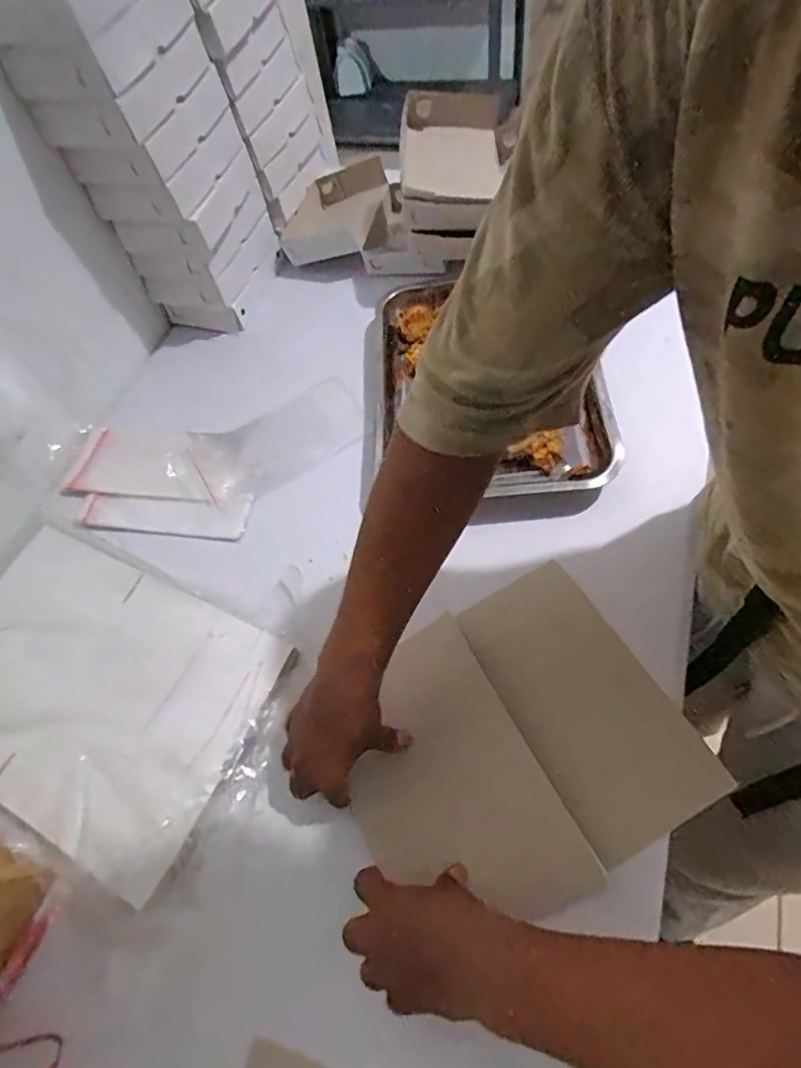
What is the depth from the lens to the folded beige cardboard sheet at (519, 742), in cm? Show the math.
Opposite edges: (374, 864), (639, 663)
Real size parallel to the image plane ≈ 29.4 cm
Size in the image = √((639 - 374)² + (864 - 663)²) = 333 px
Focal length ≈ 530 px
Depth = focal length × real size / size in the image = 530 × 29.4 / 333 = 46.8 cm
